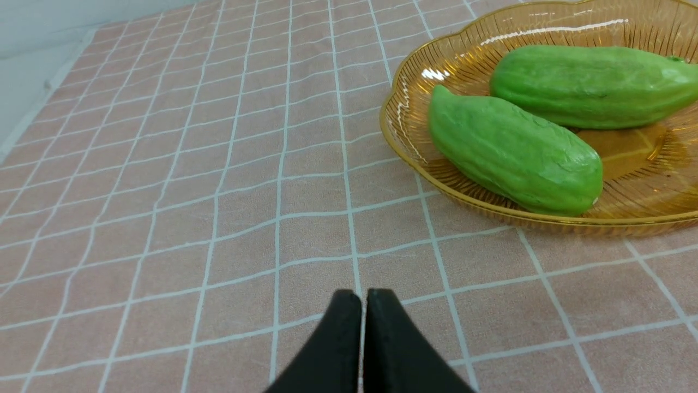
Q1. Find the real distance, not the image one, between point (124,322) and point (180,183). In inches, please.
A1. 5 inches

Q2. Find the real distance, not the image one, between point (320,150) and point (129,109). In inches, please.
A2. 9 inches

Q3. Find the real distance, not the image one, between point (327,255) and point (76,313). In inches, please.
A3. 6 inches

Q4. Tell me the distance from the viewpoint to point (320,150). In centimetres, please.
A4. 37 centimetres

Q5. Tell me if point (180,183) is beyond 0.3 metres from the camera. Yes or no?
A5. yes

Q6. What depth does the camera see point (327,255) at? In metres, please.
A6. 0.29 metres

